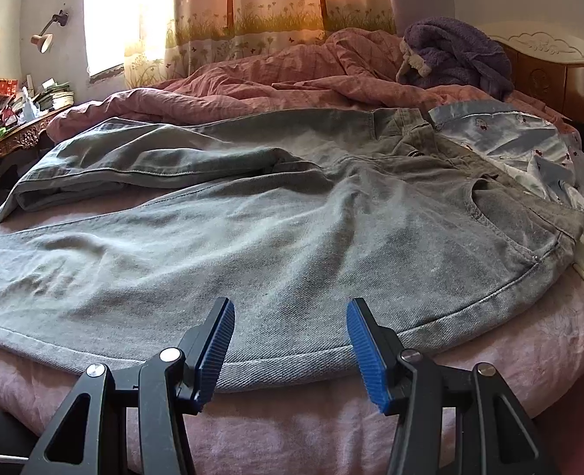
point column 285, row 274 further than 40 cm from cam
No.

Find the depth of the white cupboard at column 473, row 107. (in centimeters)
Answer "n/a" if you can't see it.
n/a

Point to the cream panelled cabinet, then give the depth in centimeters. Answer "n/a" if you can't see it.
n/a

How do point column 379, row 426 and point column 508, row 128 compare, which is closer to the camera?
Point column 379, row 426.

At which pixel can you see the pink bed, and how far away, in centimeters? Answer "n/a" if you can't see it.
column 291, row 433, 11 cm

Can you see the rumpled quilt?
Yes.

